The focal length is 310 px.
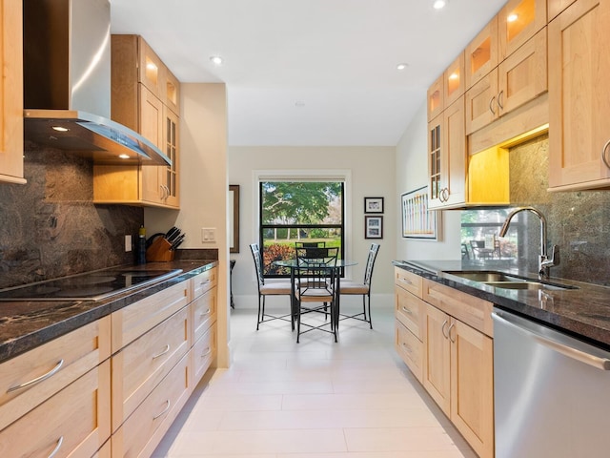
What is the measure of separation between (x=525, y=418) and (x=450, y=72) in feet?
7.39

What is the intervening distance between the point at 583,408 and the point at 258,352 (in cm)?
249

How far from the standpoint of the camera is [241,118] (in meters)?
3.83

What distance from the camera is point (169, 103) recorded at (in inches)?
95.8

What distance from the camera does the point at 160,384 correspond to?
153 centimetres

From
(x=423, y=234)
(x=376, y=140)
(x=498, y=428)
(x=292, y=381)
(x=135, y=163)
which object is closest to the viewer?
(x=498, y=428)

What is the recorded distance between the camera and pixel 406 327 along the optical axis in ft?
7.68

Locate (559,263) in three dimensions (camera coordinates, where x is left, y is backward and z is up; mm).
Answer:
(-1371, -1667, -187)

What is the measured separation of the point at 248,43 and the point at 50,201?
1546 mm

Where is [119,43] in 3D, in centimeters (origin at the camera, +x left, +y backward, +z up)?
(121, -202, 121)

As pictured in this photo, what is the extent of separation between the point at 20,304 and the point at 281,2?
188 centimetres

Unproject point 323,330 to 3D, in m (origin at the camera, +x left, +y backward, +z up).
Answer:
(-0.21, -3.54, -1.16)

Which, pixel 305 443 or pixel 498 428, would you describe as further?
pixel 305 443

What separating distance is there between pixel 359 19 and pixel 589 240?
1.73 metres

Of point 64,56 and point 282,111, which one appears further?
point 282,111

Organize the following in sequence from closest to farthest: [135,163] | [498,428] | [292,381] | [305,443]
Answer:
[498,428] < [305,443] < [135,163] < [292,381]

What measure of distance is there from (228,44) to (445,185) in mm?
1874

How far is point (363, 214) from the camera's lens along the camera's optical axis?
15.1ft

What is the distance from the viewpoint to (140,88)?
202 cm

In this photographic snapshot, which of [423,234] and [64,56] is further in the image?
[423,234]

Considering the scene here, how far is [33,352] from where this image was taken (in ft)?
2.62

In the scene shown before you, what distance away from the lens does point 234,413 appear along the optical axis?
196 centimetres

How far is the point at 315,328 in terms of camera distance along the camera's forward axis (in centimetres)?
348
